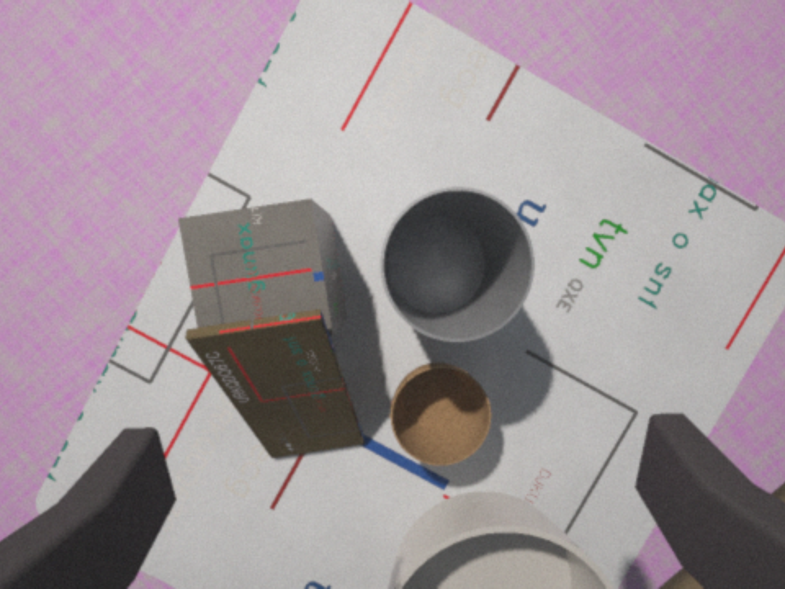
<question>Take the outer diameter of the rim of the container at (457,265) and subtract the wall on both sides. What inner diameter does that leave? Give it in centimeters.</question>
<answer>6.2</answer>
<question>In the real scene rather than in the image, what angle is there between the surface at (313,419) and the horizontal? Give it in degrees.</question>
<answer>46</answer>
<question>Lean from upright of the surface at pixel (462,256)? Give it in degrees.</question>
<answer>90</answer>
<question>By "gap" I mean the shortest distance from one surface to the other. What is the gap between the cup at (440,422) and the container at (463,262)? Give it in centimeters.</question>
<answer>2.2</answer>
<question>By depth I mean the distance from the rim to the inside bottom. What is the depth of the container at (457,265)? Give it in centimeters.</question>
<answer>9.5</answer>
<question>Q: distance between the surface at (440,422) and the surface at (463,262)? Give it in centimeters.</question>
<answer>9.8</answer>
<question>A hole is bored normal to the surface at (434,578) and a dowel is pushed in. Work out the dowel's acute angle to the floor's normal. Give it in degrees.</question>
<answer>0</answer>
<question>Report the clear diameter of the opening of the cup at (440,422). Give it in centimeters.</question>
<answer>5.2</answer>
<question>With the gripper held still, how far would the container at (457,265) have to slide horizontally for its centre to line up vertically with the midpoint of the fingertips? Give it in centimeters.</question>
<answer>5.1</answer>
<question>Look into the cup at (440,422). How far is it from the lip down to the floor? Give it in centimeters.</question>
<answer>3.6</answer>
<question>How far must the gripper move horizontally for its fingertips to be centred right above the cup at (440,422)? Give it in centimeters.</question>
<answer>4.3</answer>
